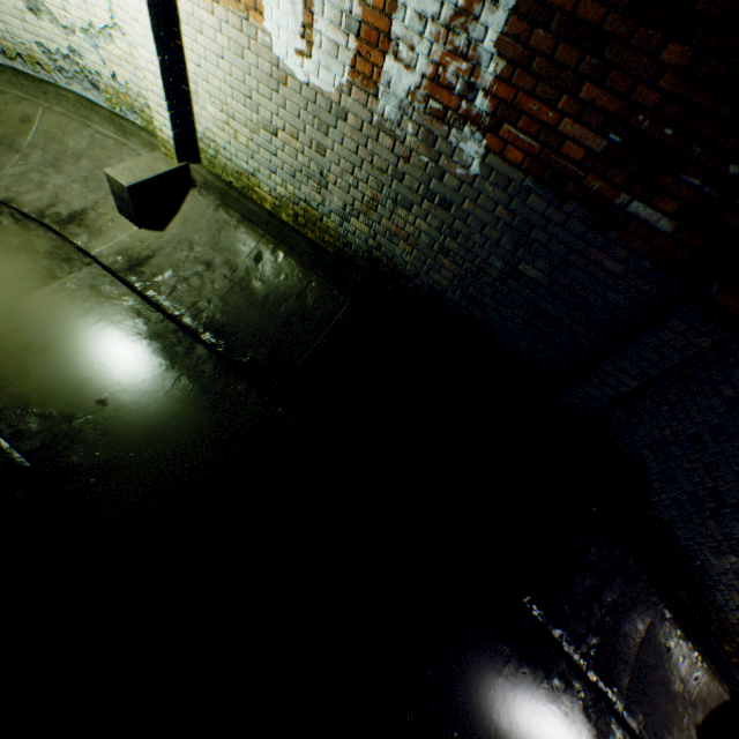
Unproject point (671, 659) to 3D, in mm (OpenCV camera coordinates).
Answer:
(3725, 3583, 4559)

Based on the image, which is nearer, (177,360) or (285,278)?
(177,360)

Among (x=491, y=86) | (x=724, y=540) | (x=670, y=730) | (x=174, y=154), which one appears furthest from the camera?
(x=670, y=730)

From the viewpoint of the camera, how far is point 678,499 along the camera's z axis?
11.7 feet

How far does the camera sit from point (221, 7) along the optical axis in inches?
117

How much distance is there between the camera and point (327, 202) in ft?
12.0

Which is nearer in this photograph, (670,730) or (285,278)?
(285,278)

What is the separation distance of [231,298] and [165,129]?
6.26 feet

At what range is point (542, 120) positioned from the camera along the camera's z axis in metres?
2.27

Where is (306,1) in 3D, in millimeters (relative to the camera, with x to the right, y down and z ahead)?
(-439, -2566, 2578)

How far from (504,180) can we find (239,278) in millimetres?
2889

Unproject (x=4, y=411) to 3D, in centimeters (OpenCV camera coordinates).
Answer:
(-307, 35, 311)

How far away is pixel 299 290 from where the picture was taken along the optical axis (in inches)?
163

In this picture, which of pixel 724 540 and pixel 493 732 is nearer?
pixel 493 732

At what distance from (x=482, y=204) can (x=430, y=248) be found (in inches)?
24.5

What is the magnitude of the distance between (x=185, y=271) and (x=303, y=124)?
2021mm

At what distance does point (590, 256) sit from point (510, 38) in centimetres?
143

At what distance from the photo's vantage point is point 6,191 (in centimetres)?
416

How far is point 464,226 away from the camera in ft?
9.89

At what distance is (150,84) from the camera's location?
3.66 metres

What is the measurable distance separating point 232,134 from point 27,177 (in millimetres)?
2657

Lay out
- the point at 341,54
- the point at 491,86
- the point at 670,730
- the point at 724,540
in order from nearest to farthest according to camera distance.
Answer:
1. the point at 491,86
2. the point at 341,54
3. the point at 724,540
4. the point at 670,730

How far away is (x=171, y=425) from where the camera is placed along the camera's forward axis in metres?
3.38
